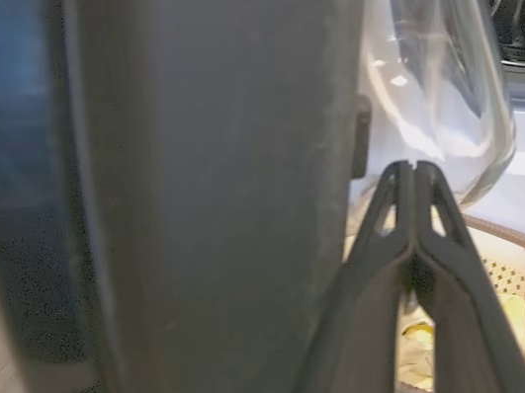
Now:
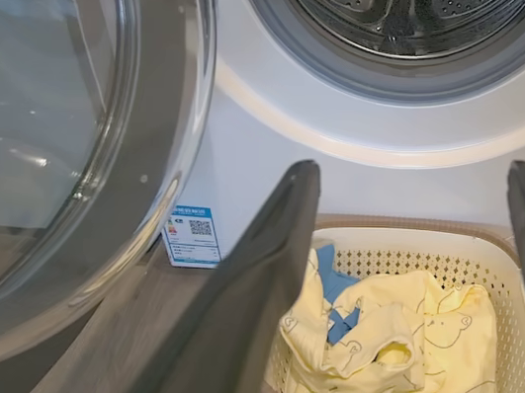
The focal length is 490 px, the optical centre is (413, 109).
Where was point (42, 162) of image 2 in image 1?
moved
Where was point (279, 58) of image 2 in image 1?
[380, 36]
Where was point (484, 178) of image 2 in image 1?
out of view
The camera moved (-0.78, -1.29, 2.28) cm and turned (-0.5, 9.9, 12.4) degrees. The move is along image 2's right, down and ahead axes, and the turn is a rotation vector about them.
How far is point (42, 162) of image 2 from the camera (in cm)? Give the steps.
Same point in image 1: it moved, so can't triangulate
Depth by eye ≈ 31.8 cm
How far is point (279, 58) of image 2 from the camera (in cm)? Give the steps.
Same point in image 1: (380, 36)
Lens distortion: small
Corrected for the turn = (380, 36) rotated by (0.5, -9.9, -12.4) degrees = (278, 48)
Parallax in y = 48 − 58 = -10 px
Pixels from centre = 48 − 109 = -61 px
Depth = (focal length × move down − pixels from centre × move ahead) / parallax = (490 × (-1.29) − (-61) × 2.28) / (-10) = (-632.1 − (-139.08)) / (-10) = -493.02 / (-10) = 49.3 cm
